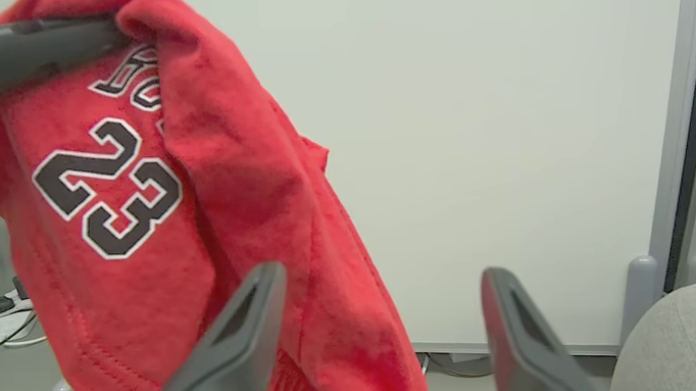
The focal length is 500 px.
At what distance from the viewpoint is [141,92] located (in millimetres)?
143

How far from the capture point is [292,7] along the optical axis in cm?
69.3

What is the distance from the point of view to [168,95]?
0.14 meters

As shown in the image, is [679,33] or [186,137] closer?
[186,137]

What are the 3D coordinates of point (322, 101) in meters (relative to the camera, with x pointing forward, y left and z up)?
(0.726, 0.035, 0.130)

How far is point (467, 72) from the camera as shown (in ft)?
2.19

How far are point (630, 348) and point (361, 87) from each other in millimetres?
465

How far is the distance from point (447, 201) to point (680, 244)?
1.133 feet

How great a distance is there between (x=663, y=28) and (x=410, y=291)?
498mm

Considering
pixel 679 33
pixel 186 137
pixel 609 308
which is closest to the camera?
pixel 186 137

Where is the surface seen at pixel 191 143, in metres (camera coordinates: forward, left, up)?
(0.138, 0.041, 0.013)

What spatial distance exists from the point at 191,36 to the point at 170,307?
73 mm

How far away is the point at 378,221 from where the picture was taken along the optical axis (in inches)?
30.22

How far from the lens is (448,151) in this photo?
2.321ft

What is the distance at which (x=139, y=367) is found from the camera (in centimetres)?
13.9

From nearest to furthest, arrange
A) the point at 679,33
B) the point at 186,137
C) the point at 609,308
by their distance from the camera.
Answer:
the point at 186,137 < the point at 679,33 < the point at 609,308

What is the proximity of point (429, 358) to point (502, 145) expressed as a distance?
1.396 feet

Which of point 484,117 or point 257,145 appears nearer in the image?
point 257,145

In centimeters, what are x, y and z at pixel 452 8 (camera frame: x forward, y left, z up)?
(64.6, -13.1, 23.3)

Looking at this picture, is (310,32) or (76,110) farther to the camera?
(310,32)

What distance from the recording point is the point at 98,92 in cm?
14.3

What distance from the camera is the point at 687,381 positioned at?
344 mm

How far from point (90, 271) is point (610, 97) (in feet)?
2.16
